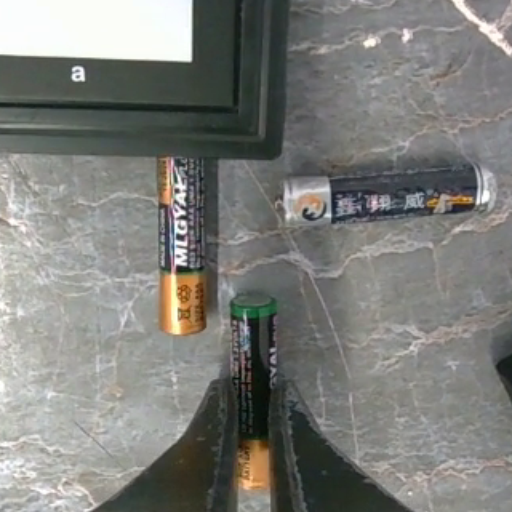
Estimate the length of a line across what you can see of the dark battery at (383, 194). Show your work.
Physical size ≈ 4.1 cm
Edges: (283, 203), (495, 186)
Size in pixels = √((495 - 283)² + (203 - 186)²) = 213 px
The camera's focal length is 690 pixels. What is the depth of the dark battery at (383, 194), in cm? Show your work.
Distance = focal length × physical size / size in pixels = 690 × 4.1 / 213 = 13.3 cm
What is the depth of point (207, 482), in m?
0.090
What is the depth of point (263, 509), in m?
0.165
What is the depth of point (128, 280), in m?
0.144
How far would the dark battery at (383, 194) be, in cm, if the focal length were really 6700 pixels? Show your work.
Distance = focal length × physical size / size in pixels = 6700 × 4.1 / 213 = 129.0 cm
